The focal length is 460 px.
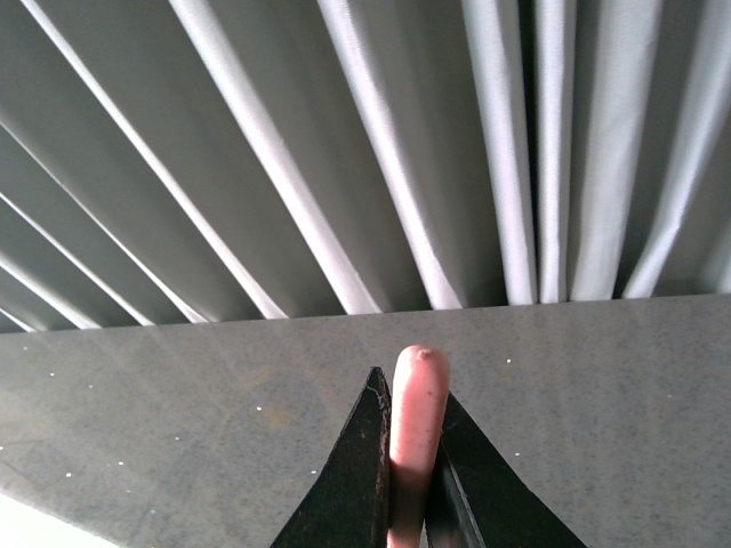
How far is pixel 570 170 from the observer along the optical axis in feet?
1.421

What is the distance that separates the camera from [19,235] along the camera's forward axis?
71.0 centimetres

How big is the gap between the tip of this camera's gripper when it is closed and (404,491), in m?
0.027

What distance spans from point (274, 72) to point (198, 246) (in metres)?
0.326

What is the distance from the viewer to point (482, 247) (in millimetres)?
559

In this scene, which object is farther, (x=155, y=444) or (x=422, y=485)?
(x=155, y=444)

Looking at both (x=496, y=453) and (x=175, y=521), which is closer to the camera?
(x=496, y=453)

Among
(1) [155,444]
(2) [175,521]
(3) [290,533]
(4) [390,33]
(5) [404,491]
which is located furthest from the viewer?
(1) [155,444]

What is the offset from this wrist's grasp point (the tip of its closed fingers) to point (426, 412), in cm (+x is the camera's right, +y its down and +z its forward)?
(0.2, -0.2, -3.0)

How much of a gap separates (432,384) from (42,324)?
1.050 meters

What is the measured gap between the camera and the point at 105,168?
562 millimetres

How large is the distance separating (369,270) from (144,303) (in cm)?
41.5

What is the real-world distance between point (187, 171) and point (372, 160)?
213mm

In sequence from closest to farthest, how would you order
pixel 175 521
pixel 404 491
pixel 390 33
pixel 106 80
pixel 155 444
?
pixel 404 491
pixel 390 33
pixel 106 80
pixel 175 521
pixel 155 444

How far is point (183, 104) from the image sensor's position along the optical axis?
0.494 metres

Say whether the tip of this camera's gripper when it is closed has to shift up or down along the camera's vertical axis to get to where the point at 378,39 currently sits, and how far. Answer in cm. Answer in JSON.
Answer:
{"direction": "up", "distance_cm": 22.1}

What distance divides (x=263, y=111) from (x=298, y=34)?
0.079 m

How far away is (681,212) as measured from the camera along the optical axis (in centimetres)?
42.4

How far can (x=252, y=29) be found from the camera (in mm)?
397

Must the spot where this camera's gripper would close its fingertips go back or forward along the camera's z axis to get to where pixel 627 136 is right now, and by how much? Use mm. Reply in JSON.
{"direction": "forward", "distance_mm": 275}

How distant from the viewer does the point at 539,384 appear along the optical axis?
486 mm

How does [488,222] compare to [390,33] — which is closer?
[390,33]

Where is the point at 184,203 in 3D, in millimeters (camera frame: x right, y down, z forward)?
(-219, -91, 548)

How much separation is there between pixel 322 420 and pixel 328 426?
1.2 cm

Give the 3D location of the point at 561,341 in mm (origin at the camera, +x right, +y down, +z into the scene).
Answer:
(222, 71, 514)

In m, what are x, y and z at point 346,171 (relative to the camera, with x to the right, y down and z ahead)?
(-0.021, -0.122, 0.516)

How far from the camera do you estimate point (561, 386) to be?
0.476 metres
